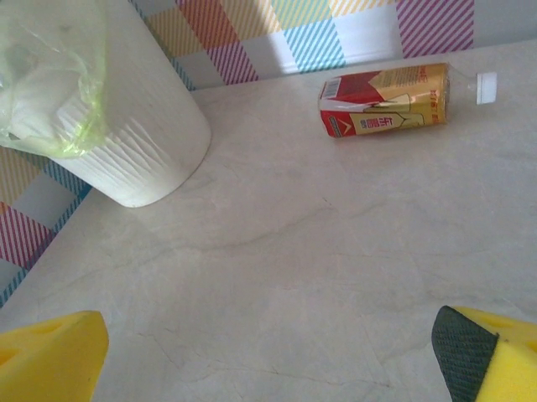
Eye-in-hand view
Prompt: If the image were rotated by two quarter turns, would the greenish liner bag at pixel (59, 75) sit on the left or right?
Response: right

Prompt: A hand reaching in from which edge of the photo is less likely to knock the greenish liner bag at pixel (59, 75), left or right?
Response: right

